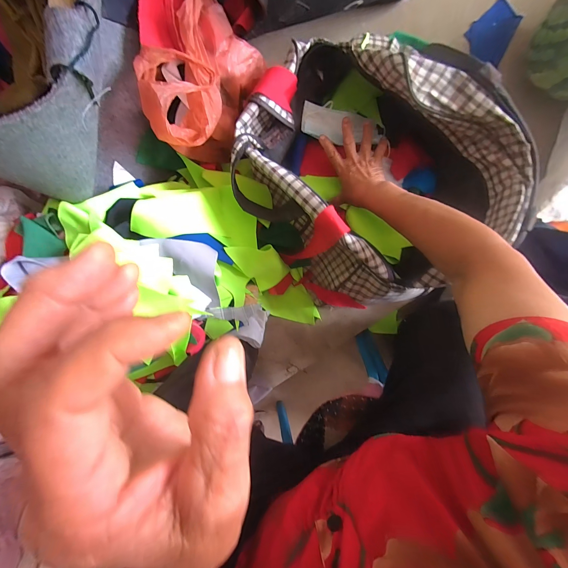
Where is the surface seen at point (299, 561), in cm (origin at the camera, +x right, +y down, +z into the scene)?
(1.2, 20.5, 19.4)

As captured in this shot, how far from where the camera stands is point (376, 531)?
0.19 m

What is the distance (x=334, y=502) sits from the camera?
0.23 m

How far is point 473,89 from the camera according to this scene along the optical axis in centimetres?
36.5

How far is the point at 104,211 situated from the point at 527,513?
0.56 meters

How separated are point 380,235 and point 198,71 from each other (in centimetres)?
43.6

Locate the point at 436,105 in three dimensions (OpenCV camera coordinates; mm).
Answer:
(223, -261, 383)

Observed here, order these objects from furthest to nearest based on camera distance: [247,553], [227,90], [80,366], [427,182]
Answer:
1. [427,182]
2. [227,90]
3. [247,553]
4. [80,366]

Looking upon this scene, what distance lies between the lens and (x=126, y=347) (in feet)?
0.24

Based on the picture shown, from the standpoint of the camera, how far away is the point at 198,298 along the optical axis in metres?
0.43

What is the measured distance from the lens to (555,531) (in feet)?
0.41

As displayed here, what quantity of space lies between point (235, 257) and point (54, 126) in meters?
0.28

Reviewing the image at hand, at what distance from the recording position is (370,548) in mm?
177

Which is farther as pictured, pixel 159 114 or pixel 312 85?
pixel 312 85

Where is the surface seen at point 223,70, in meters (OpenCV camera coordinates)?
(-0.098, -0.346, 0.425)

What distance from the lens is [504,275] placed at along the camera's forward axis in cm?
25.6

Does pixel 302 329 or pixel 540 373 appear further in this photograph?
pixel 302 329

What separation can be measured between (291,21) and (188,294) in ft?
1.51

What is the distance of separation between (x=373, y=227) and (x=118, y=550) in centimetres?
57.5

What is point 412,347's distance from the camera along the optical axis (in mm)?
409

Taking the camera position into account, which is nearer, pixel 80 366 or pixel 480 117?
pixel 80 366

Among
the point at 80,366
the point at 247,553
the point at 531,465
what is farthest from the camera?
the point at 247,553
